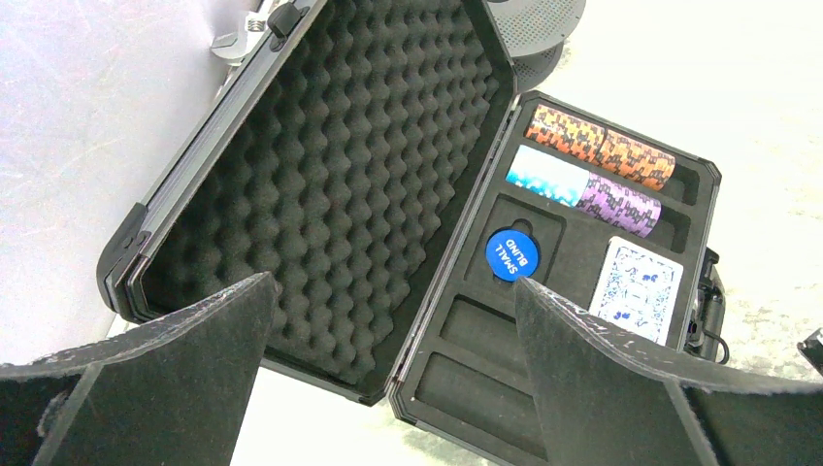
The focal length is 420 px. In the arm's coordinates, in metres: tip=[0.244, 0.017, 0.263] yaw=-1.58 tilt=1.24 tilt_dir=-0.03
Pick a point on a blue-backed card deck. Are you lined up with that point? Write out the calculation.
Blue-backed card deck: pixel (639, 283)
Going straight down, the gripper lands at: (385, 342)
Gap right in the image ≈ 0.215 m
Gap up in the image ≈ 0.051 m
Image right, in the arm's axes = (cos(yaw), sin(yaw)) = (cos(-1.58), sin(-1.58)) = (-0.009, -1.000)
Image up, in the arm's axes = (-sin(yaw), cos(yaw)) = (1.000, -0.009)
Move = gap right * image right + gap up * image up = 0.215 * (-0.009, -1.000) + 0.051 * (1.000, -0.009) = (0.049, -0.215) m
Goal = tip + move = (0.244, 0.017) + (0.049, -0.215) = (0.293, -0.198) m
Distance to move = sqrt(0.049^2 + (-0.215)^2) = 0.221 m
Lined up (within 0.02 m)? 0.221 >= 0.02, so no
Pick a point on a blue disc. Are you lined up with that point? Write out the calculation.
Blue disc: pixel (512, 256)
Going straight down, the gripper lands at: (385, 342)
Gap right in the image ≈ 0.114 m
Gap up in the image ≈ 0.080 m
Image right, in the arm's axes = (cos(yaw), sin(yaw)) = (cos(-1.58), sin(-1.58)) = (-0.009, -1.000)
Image up, in the arm's axes = (-sin(yaw), cos(yaw)) = (1.000, -0.009)
Move = gap right * image right + gap up * image up = 0.114 * (-0.009, -1.000) + 0.080 * (1.000, -0.009) = (0.079, -0.115) m
Goal = tip + move = (0.244, 0.017) + (0.079, -0.115) = (0.323, -0.098) m
Distance to move = sqrt(0.079^2 + (-0.115)^2) = 0.140 m
Lined up (within 0.02 m)? 0.140 >= 0.02, so no
